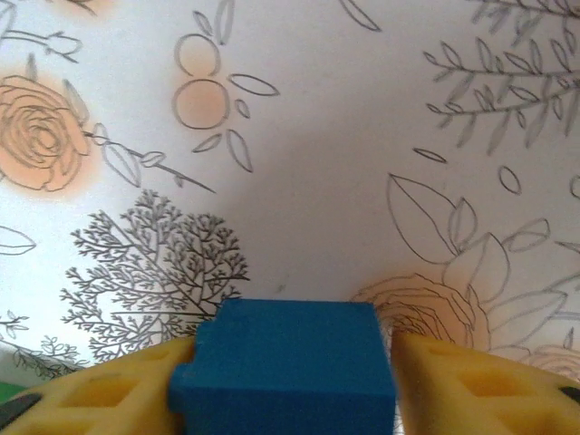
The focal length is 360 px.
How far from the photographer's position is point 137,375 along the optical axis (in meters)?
0.070

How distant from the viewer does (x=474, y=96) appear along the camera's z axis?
2.95 inches

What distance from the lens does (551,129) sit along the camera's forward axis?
0.248 feet

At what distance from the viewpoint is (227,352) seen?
0.075m

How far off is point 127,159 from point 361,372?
0.232 ft

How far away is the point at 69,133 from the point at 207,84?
36 millimetres

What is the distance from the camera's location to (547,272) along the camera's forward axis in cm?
8.4

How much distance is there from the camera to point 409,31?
0.072m

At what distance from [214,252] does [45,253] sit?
0.046m

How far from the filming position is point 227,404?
6.6cm

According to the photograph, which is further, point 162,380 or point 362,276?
point 362,276

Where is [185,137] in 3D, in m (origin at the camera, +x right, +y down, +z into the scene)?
(-0.025, -0.018, 0.082)

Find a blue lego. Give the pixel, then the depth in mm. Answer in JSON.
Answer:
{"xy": [285, 362], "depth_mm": 72}

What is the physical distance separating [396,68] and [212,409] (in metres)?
0.078

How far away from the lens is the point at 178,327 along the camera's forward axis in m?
0.096

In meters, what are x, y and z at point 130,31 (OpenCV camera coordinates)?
(-0.035, -0.041, 0.076)

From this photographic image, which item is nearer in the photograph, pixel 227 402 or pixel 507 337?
pixel 227 402
